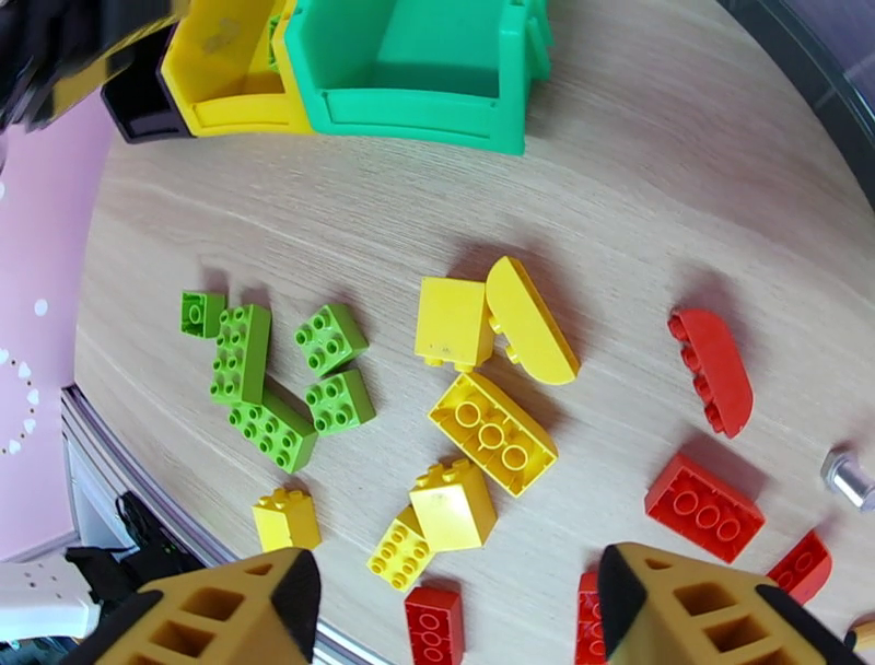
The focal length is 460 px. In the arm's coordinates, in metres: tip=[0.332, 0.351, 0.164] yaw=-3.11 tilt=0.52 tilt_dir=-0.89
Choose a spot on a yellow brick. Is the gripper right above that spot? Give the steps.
Yellow brick: pixel (451, 500)
Spot straight below the gripper: (555, 418)
Error right in the picture ≈ -0.048 m
Error up in the picture ≈ -0.039 m
Picture right, in the arm's axes = (cos(yaw), sin(yaw)) = (cos(-3.11), sin(-3.11)) = (-1.000, -0.032)
Picture up, in the arm's axes = (-sin(yaw), cos(yaw)) = (0.032, -1.000)
Move = error right × picture right + error up × picture up = -0.048 × (-1.000, -0.032) + (-0.039) × (0.032, -1.000) = (0.047, 0.041) m
Goal = tip + move = (0.332, 0.351) + (0.047, 0.041) = (0.379, 0.392) m
Length of the move = √(0.047² + 0.041²) = 0.062 m
Lined up (within 0.02 m)? 0.062 ≥ 0.02, so no
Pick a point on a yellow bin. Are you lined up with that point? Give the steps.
Yellow bin: pixel (263, 102)
Spot straight below the gripper: (555, 418)
Error right in the picture ≈ -0.158 m
Error up in the picture ≈ 0.185 m
Picture right, in the arm's axes = (cos(yaw), sin(yaw)) = (cos(-3.11), sin(-3.11)) = (-1.000, -0.032)
Picture up, in the arm's axes = (-sin(yaw), cos(yaw)) = (0.032, -1.000)
Move = error right × picture right + error up × picture up = -0.158 × (-1.000, -0.032) + 0.185 × (0.032, -1.000) = (0.164, -0.180) m
Goal = tip + move = (0.332, 0.351) + (0.164, -0.180) = (0.496, 0.171) m
Length of the move = √(0.164² + (-0.180)²) = 0.244 m
Lined up (within 0.02 m)? 0.244 ≥ 0.02, so no
